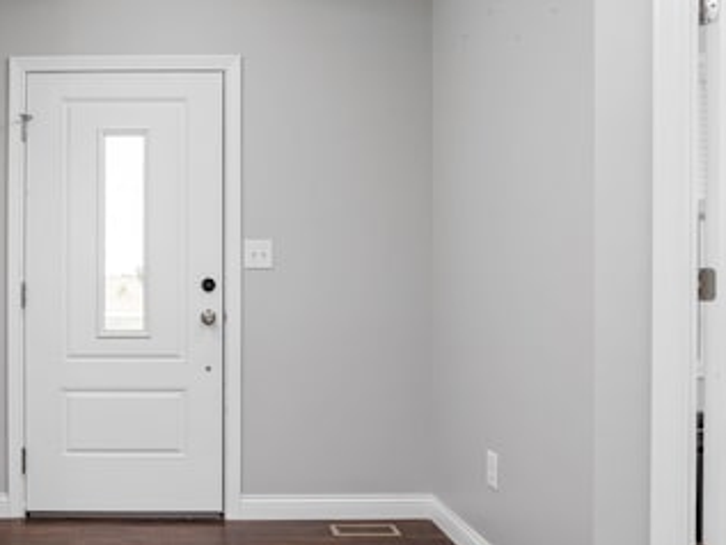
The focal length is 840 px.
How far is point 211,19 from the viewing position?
3730 millimetres

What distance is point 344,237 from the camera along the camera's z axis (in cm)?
384

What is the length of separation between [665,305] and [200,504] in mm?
2290

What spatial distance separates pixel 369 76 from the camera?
3.86 metres

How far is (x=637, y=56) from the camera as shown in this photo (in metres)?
2.36

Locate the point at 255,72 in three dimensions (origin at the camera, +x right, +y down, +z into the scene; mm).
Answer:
(-489, -900, 3765)

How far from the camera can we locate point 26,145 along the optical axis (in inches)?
142

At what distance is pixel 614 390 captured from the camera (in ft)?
7.80

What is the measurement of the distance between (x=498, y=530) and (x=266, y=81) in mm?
2106

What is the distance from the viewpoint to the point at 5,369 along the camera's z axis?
3.57m

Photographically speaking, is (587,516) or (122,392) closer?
(587,516)

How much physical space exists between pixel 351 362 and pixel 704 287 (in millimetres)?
1806

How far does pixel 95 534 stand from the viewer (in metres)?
3.40

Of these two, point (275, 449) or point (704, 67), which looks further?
point (275, 449)

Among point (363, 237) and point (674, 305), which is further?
point (363, 237)

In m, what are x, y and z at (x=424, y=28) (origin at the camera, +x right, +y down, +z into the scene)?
(0.26, -1.10, 3.92)

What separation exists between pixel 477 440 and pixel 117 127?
204cm

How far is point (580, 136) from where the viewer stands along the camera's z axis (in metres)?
2.50

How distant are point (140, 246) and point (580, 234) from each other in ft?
6.57

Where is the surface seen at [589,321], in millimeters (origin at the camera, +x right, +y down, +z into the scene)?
(609, 136, 2439)

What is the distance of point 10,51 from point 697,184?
2830 millimetres
